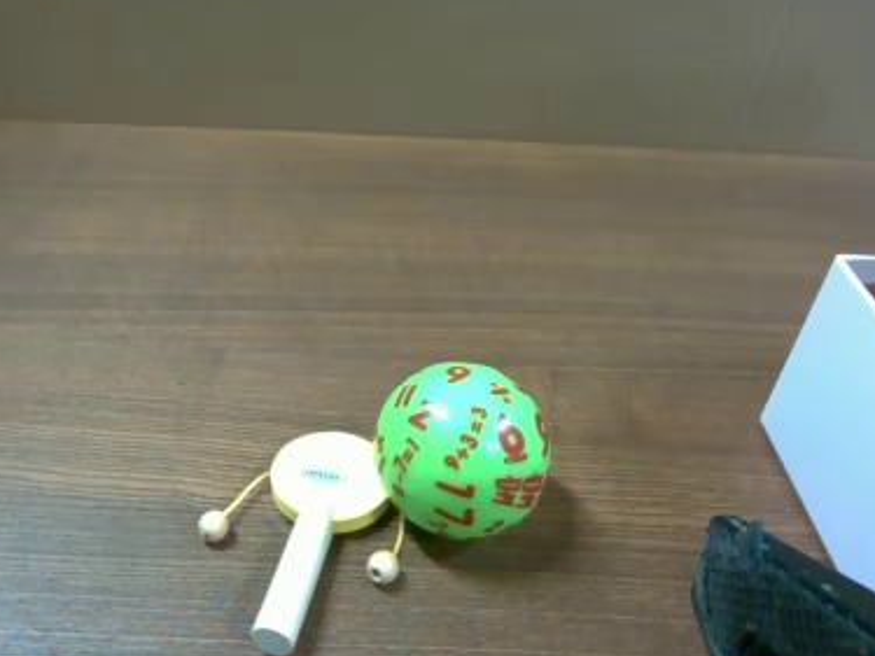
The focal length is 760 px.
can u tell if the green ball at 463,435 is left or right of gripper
The green ball at 463,435? right.
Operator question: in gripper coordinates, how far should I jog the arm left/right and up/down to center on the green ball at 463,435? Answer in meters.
You'd move 0.044 m to the right and 0.090 m down.
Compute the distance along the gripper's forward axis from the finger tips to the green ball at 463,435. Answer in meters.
Roughly 0.142 m ahead of the tips.
